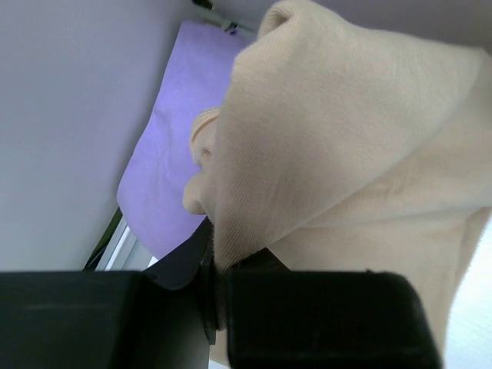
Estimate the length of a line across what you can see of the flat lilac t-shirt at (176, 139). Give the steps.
Real size ≈ 23.0 cm
Edge pixels: (149, 249), (205, 23)
Apparent size = √((205 - 149)² + (249 - 23)²) = 233 px
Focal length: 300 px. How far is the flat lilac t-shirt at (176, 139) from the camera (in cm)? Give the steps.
Distance from the camera = focal length · real size / apparent size = 300 · 23.0 / 233 = 29.6 cm
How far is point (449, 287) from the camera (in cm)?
19.3
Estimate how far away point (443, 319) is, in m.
0.199
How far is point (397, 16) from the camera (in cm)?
18.8
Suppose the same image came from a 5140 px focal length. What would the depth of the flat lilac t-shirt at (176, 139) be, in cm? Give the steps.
Distance from the camera = focal length · real size / apparent size = 5140 · 23.0 / 233 = 507.4 cm
